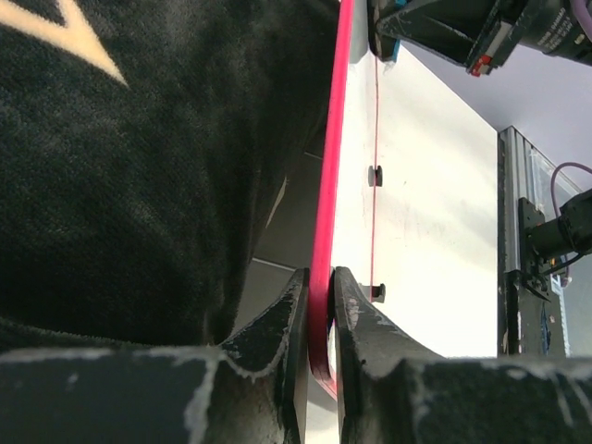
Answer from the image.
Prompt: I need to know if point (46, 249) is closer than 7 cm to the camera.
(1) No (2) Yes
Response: (1) No

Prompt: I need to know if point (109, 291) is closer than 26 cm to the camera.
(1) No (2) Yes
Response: (2) Yes

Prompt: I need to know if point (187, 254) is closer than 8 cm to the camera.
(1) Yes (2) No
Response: (2) No

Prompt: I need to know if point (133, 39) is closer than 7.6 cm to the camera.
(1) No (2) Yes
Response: (1) No

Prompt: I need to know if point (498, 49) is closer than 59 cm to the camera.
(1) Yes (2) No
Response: (1) Yes

